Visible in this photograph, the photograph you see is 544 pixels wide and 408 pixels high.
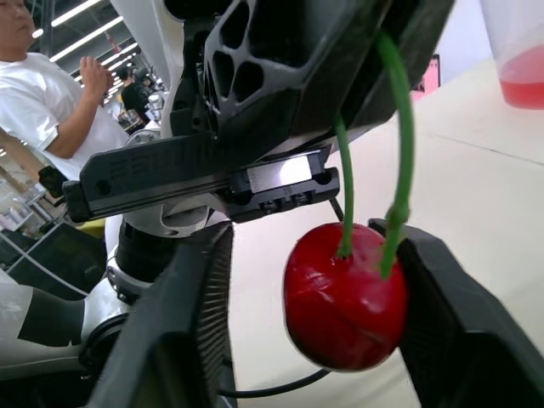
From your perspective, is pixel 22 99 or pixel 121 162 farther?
pixel 22 99

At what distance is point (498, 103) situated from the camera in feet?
1.638

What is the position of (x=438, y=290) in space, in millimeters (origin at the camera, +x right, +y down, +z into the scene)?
(31, 16, 63)

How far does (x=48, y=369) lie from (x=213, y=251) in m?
0.255

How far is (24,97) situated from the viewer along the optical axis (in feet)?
3.248

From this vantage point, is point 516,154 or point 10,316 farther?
point 516,154

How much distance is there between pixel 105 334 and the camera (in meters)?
0.249

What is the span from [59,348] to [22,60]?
3.790ft

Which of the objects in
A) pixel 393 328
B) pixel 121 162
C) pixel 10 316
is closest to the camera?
pixel 393 328

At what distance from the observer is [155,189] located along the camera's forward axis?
0.091 metres

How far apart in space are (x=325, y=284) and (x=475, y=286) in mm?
29

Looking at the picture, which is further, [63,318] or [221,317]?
[63,318]

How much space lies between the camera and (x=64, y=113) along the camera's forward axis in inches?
42.18

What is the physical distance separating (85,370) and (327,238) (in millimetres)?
273

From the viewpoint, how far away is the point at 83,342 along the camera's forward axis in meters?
0.255

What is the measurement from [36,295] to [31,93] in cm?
100.9

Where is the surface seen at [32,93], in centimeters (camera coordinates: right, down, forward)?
(-73.9, -33.5, 100.8)

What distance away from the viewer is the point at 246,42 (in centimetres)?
6.3

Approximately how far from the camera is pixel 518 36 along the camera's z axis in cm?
40.9

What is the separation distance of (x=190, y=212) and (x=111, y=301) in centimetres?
10.9

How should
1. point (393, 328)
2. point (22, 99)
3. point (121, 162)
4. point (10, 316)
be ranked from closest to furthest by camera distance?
point (393, 328) < point (121, 162) < point (10, 316) < point (22, 99)

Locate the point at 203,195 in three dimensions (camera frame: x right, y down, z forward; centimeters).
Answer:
(-2.3, -0.3, 10.7)

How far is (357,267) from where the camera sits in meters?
0.068
